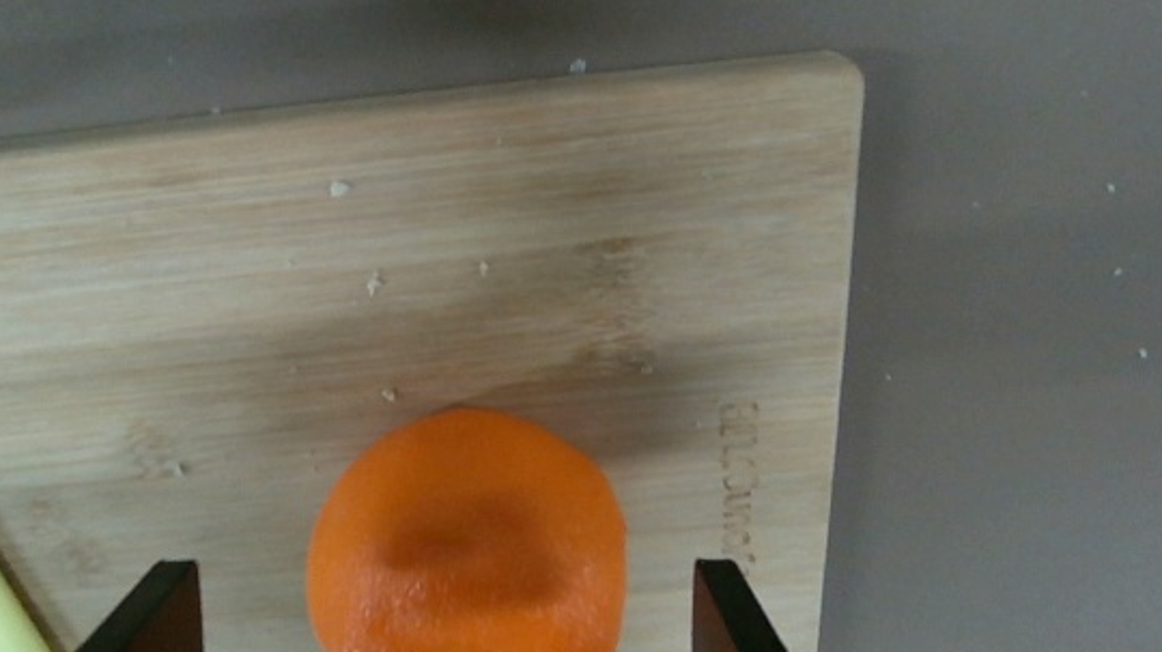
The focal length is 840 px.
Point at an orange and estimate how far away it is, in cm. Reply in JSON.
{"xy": [465, 573], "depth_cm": 16.9}
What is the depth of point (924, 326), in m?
0.219
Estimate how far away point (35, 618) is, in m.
0.244
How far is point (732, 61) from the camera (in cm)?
18.6
